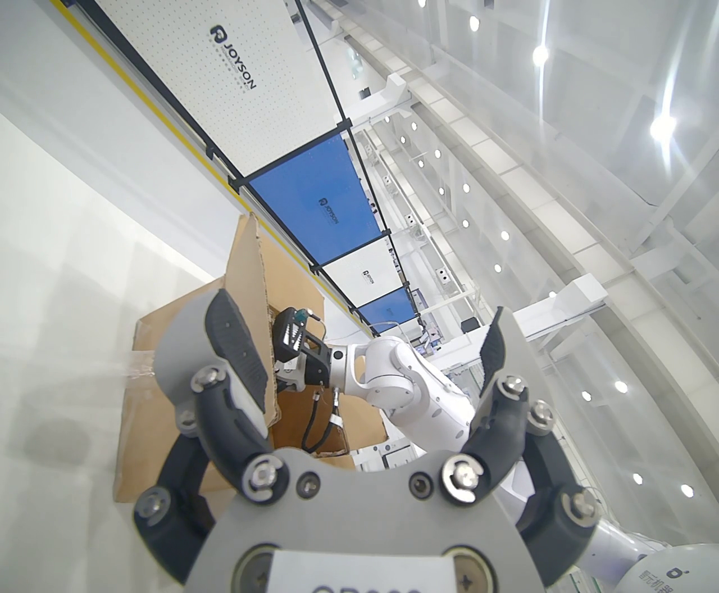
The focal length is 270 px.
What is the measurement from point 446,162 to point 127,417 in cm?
1141.5

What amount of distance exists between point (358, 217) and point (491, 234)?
7.498m

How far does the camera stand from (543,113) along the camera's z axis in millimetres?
7381

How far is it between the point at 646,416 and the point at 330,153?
9060 mm

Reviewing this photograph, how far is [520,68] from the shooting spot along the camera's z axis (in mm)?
7316

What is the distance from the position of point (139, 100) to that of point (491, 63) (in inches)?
413.38

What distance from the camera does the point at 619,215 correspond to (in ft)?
21.614

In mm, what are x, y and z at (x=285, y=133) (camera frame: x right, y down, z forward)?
(-654, -1312, 2116)

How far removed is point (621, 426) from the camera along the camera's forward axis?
6687 millimetres

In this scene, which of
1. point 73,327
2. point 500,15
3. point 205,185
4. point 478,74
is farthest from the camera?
point 478,74

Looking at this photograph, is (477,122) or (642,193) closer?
(642,193)

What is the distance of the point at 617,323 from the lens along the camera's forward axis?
20.115ft

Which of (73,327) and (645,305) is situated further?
(645,305)

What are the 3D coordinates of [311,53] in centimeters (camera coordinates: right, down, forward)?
(-40.2, -177.5, 186.5)

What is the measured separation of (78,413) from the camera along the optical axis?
0.888ft

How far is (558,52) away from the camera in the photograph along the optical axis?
20.665 feet

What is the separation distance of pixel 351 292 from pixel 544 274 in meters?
6.572

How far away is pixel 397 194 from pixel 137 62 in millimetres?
9362

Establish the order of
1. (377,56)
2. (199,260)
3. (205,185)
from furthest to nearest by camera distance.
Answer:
(377,56) → (205,185) → (199,260)

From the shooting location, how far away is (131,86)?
1.483 m

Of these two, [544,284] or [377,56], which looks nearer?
[544,284]

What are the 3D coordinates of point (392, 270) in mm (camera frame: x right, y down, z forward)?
(400, -395, 4050)

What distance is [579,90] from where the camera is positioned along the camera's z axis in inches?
247.54
